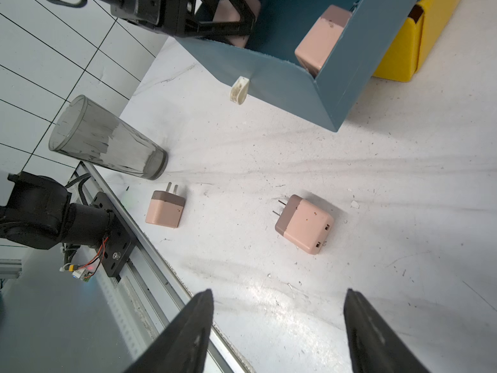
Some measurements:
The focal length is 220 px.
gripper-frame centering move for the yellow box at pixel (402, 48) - right by 11.3 cm, then up by 10.1 cm
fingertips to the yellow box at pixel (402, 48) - 22.7 cm
